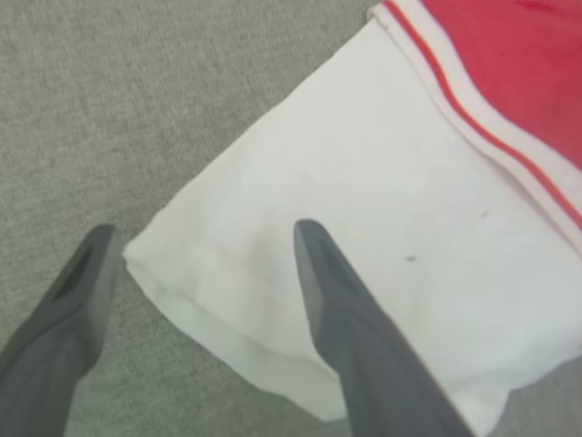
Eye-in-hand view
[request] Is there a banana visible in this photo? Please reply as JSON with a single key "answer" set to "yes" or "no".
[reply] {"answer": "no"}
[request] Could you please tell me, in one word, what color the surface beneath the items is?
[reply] Grey
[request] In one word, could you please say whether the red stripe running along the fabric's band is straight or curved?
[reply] Curved
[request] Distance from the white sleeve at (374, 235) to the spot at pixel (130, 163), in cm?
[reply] Roughly 8.2 centimeters.
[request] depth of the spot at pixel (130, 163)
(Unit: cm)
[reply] Roughly 13.2 centimeters.
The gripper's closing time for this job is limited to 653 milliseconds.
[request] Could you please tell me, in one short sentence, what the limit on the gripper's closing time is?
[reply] The gripper's closing time is limited to 653 milliseconds.
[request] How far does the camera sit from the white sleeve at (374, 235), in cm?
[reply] Roughly 14.9 centimeters.
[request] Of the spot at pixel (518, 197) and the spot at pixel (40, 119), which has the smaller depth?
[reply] The spot at pixel (40, 119).
